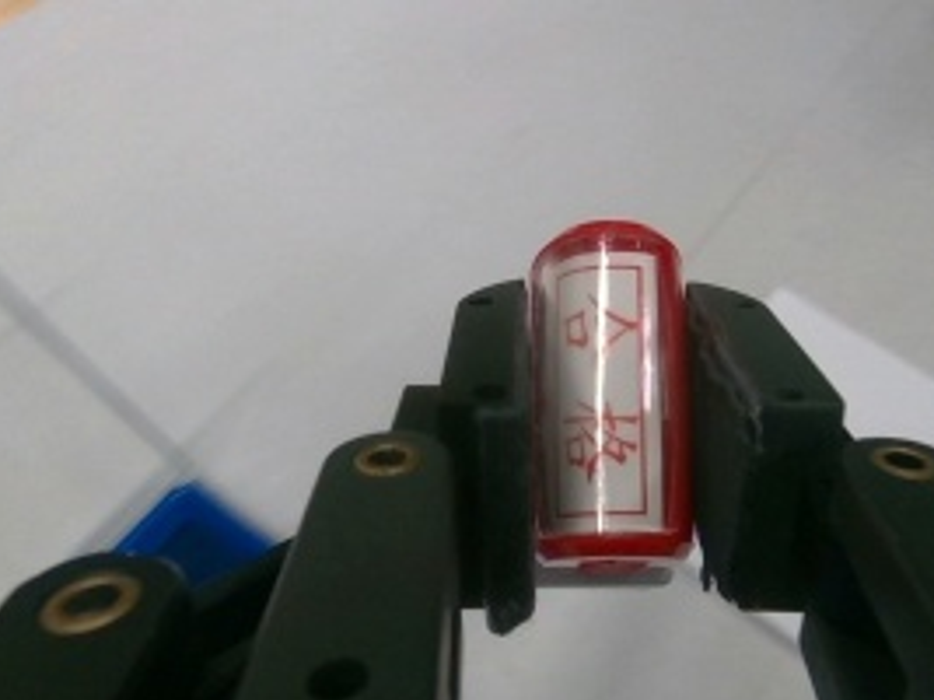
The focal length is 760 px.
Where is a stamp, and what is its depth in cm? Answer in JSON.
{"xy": [606, 393], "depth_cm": 10.2}
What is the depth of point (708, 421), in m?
0.097
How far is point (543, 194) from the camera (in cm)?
28.6
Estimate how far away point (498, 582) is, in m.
0.090
